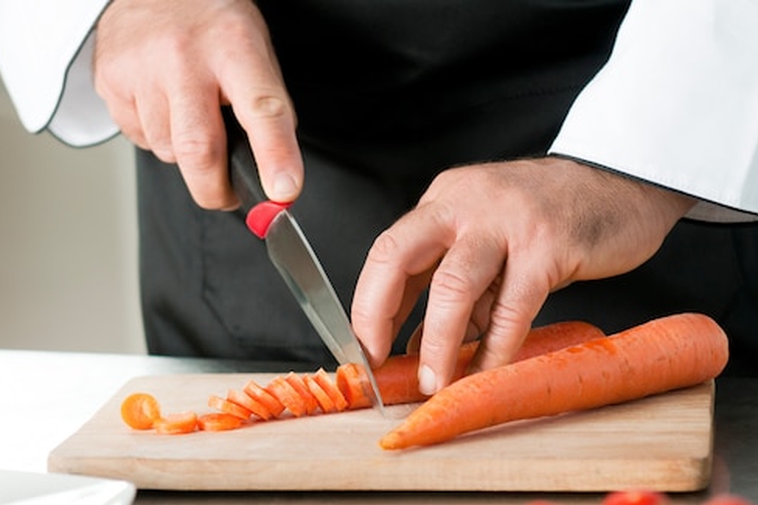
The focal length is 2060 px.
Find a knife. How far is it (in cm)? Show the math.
Pixel: (300, 269)
Edge pixels: (232, 154), (384, 415)
Size in pixels = sqrt((384 - 232)^2 + (415 - 154)^2) = 302 px
Real size: about 16.9 cm
Distance from the camera = focal length * real size / size in pixels = 2060 * 16.9 / 302 = 115.3 cm
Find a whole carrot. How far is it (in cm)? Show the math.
Pixel: (572, 378)
Edge pixels: (379, 443), (724, 337)
Size in pixels = sqrt((724 - 379)^2 + (443 - 337)^2) = 361 px
Real size: about 19.3 cm
Distance from the camera = focal length * real size / size in pixels = 2060 * 19.3 / 361 = 110.1 cm
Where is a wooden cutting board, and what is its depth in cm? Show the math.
Pixel: (365, 466)
Edge pixels: (58, 448), (710, 452)
Size in pixels = sqrt((710 - 58)^2 + (452 - 448)^2) = 652 px
Real size: about 32.7 cm
Distance from the camera = focal length * real size / size in pixels = 2060 * 32.7 / 652 = 103.3 cm
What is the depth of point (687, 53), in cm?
118.2
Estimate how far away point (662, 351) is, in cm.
112.9
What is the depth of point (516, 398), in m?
1.076
